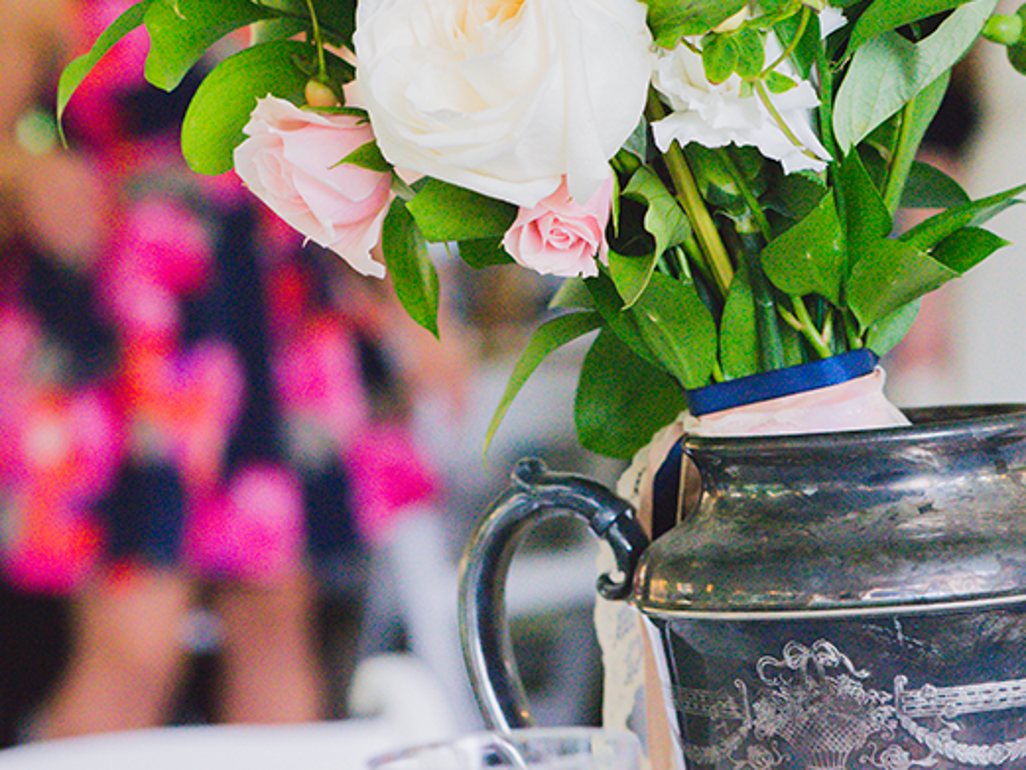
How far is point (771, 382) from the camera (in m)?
1.178
